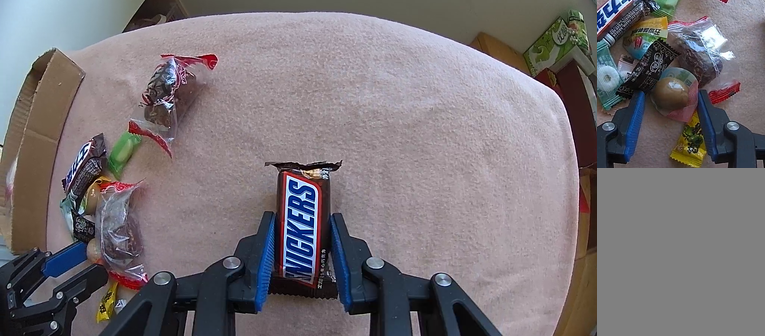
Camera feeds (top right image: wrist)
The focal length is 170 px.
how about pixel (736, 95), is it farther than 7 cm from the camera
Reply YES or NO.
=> YES
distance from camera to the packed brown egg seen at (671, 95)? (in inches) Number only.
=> 4.5
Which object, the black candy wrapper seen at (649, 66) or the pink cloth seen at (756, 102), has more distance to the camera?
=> pink cloth
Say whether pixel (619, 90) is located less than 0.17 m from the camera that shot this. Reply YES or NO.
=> YES
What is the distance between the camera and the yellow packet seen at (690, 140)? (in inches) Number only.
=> 4.9
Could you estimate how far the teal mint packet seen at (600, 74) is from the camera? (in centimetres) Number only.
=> 11.2
